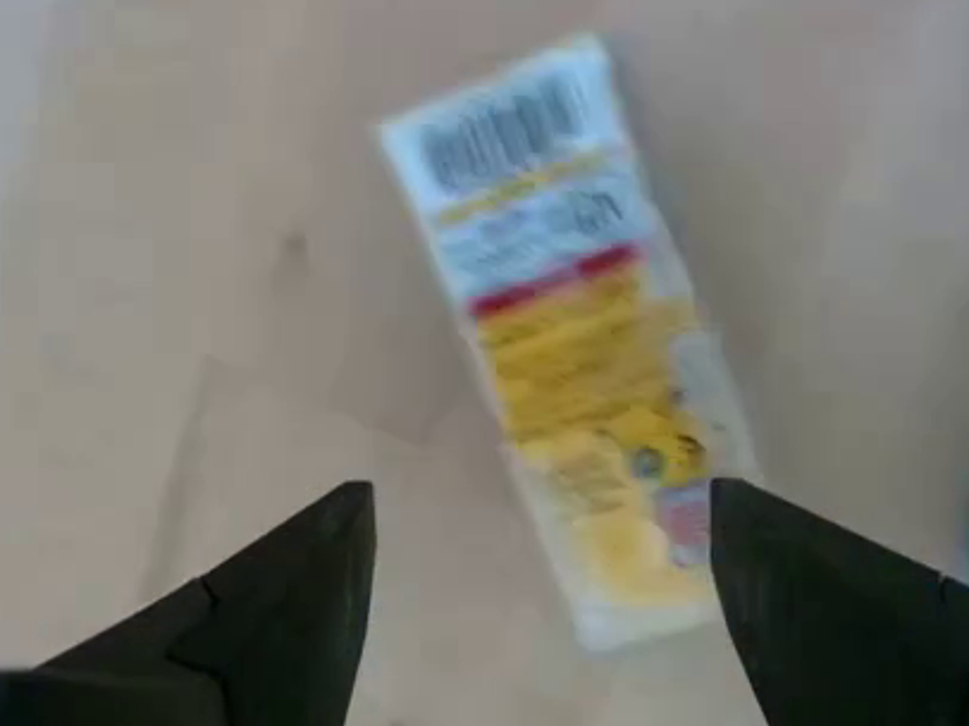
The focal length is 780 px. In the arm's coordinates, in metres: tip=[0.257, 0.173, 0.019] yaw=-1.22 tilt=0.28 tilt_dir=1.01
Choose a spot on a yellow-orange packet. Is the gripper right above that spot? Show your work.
Yellow-orange packet: pixel (566, 342)
Spot straight below the gripper: (545, 473)
Error right in the image: about 0.003 m
Error up in the image: about 0.021 m
Image right, in the arm's axes = (cos(yaw), sin(yaw)) = (cos(-1.22), sin(-1.22)) = (0.344, -0.939)
Image up, in the arm's axes = (-sin(yaw), cos(yaw)) = (0.939, 0.344)
Move = error right * image right + error up * image up = 0.003 * (0.344, -0.939) + 0.021 * (0.939, 0.344) = (0.021, 0.004) m
New position = tip + move = (0.257, 0.173) + (0.021, 0.004) = (0.278, 0.177) m
Length of the move = sqrt(0.021^2 + 0.004^2) = 0.021 m
Lined up (within 0.02 m)? 0.021 >= 0.02, so no
